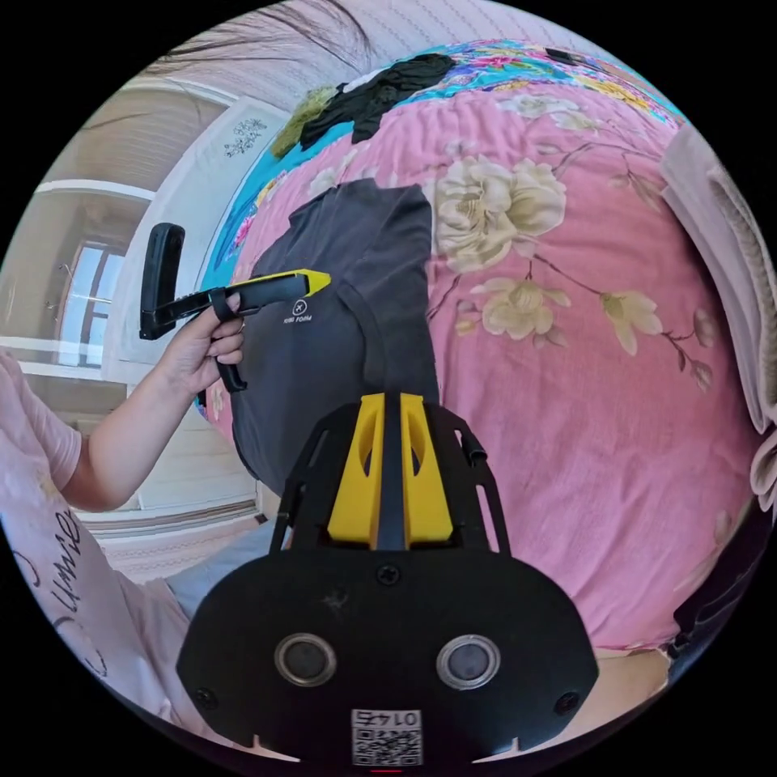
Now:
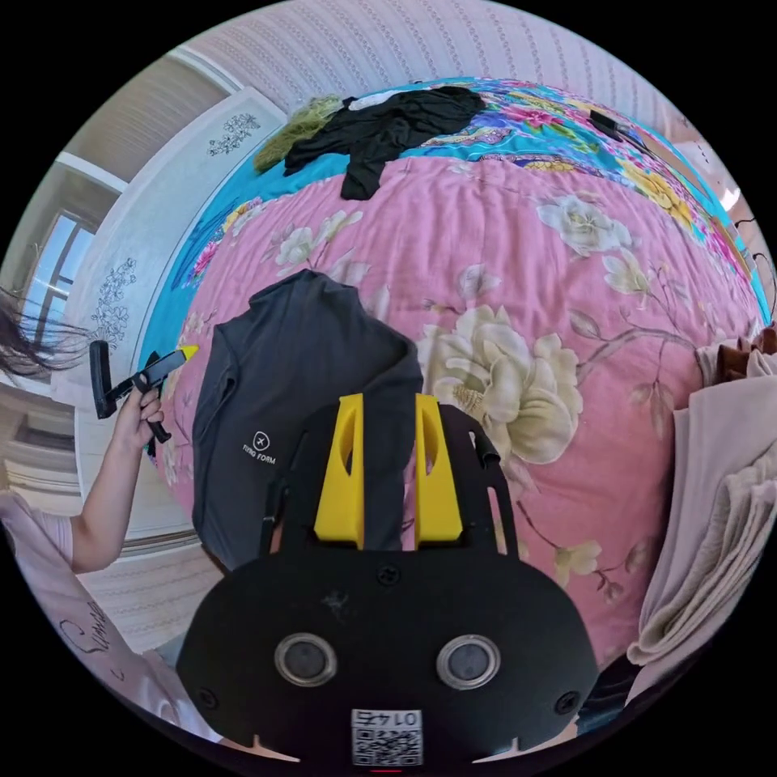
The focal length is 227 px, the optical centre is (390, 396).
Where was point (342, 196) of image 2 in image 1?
[353, 142]
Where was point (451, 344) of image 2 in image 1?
[447, 182]
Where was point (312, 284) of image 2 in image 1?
[339, 190]
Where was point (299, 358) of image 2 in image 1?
[331, 234]
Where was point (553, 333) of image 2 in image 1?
[525, 158]
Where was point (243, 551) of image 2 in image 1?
[276, 435]
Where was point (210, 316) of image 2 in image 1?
[254, 257]
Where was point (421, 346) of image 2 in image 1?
[425, 189]
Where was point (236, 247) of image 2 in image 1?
[271, 207]
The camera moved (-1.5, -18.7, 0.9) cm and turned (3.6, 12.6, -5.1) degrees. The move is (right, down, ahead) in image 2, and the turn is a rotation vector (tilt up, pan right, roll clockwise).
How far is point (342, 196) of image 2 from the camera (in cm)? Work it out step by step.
In image 1: (353, 142)
Lens distortion: too large to triangulate
Depth ≈ 30.0 cm
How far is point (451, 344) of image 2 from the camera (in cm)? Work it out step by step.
In image 1: (447, 182)
Lens distortion: too large to triangulate
Depth ≈ 21.5 cm
